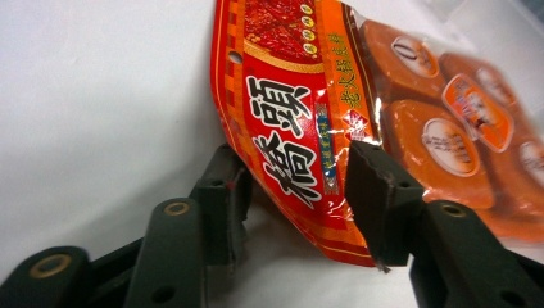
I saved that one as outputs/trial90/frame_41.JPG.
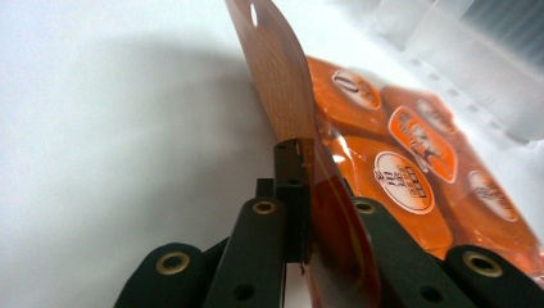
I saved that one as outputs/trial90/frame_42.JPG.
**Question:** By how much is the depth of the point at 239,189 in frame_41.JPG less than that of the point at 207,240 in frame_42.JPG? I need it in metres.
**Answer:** 0.051m

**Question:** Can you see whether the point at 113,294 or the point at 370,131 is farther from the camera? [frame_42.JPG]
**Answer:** the point at 370,131

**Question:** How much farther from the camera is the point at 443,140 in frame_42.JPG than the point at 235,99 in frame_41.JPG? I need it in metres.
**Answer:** 0.062m

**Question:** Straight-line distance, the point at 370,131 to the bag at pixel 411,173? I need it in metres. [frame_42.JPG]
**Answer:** about 0.034m

